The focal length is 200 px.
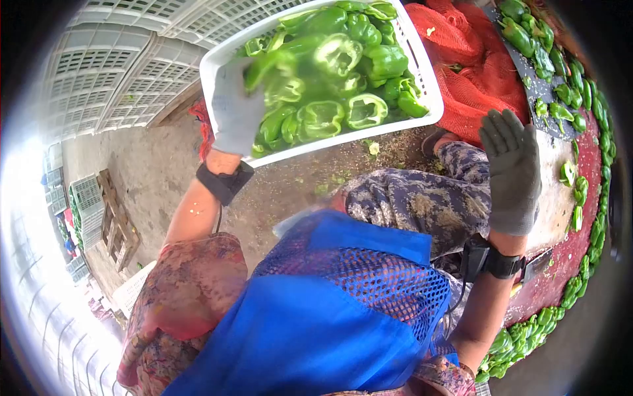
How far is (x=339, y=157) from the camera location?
0.662m

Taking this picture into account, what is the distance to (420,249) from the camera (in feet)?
0.728

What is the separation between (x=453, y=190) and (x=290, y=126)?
1.108 feet

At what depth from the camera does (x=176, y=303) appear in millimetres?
114

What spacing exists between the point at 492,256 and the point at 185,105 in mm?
963

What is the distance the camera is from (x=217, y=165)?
26.4cm

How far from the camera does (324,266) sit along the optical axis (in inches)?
8.84

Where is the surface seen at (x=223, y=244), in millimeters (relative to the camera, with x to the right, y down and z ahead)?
(-118, 47, 241)

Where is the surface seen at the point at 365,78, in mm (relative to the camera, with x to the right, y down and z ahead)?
(104, -270, 350)

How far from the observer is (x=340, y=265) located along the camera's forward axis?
0.217 meters

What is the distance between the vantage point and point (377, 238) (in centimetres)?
24.1

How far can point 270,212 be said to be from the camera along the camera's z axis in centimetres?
78.3

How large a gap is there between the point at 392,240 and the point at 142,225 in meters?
1.468

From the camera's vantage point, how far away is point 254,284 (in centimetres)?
17.3

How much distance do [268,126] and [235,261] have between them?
1.057ft

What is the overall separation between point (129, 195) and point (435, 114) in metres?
1.600

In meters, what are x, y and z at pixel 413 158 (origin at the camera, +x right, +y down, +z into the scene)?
(0.334, -0.169, 0.618)
